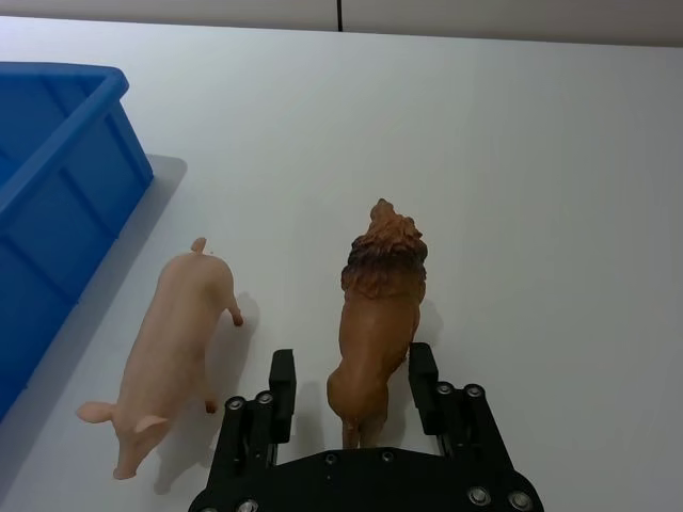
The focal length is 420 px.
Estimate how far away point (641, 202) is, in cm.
25.6
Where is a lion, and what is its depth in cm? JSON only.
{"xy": [375, 320], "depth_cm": 15.8}
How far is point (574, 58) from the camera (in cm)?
36.3
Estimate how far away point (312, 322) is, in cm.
21.5
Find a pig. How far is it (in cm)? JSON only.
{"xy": [171, 340], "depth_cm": 16.0}
